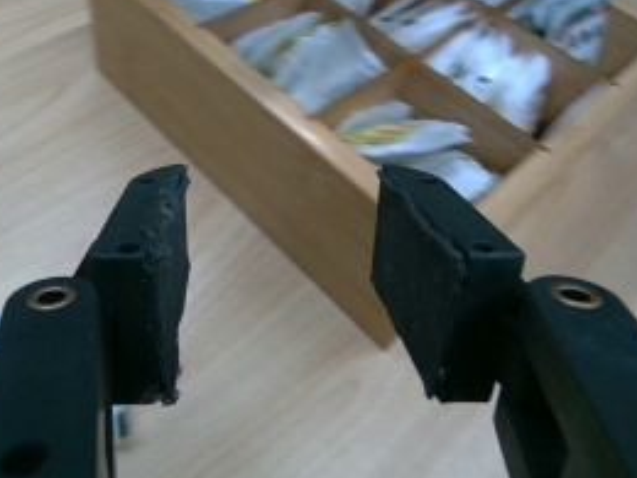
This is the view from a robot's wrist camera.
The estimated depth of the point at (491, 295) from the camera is 8 centimetres.
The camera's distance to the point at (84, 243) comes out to 24 centimetres.
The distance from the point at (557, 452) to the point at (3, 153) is 27 centimetres.
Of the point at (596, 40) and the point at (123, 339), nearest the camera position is the point at (123, 339).
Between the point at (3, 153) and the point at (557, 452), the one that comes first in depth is the point at (557, 452).
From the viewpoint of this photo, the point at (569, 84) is 28 centimetres away.
